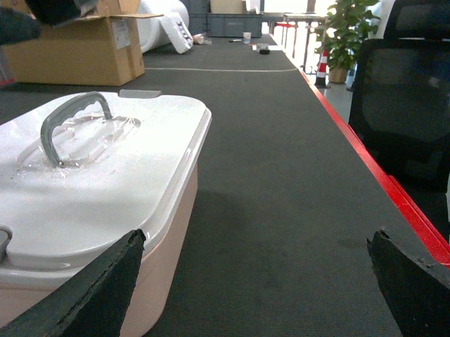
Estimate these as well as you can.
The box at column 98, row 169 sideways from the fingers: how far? left: 13.5 cm
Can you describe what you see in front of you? A grey curved piece and some clear plastic sit on a white surface on top of a pinkish container, with a dark mat edged in red, a cardboard box, a black chair and a green plant beyond.
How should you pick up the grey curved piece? Grip the top of its arch gently.
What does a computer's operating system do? It manages the computer's hardware and lets other programs run.
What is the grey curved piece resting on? The white, rounded surface on the left.
